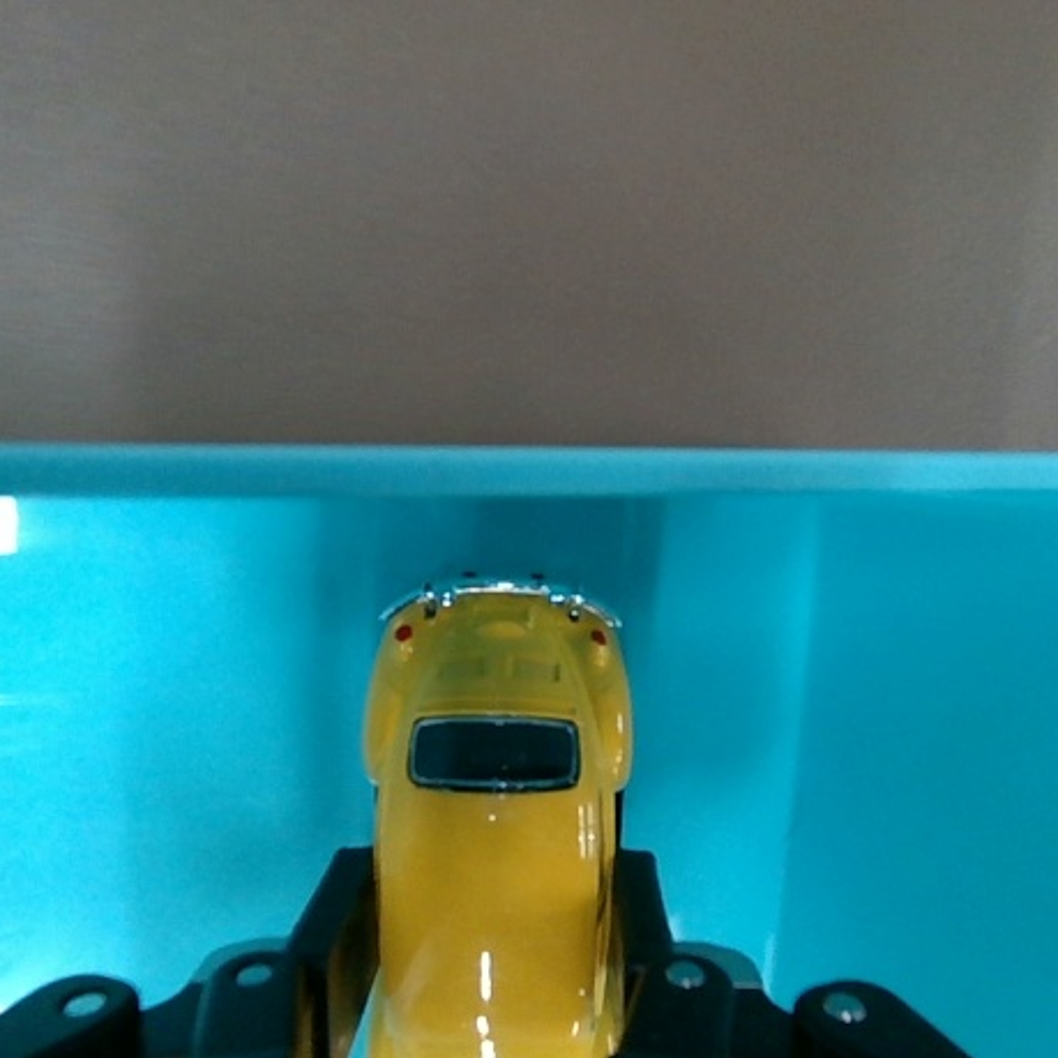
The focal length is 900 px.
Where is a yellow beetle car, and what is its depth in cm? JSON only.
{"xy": [499, 738], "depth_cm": 13.7}
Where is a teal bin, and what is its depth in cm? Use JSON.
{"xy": [960, 697], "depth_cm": 17.7}
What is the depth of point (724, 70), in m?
0.183
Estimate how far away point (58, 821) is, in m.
0.175
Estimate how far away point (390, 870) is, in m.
0.136
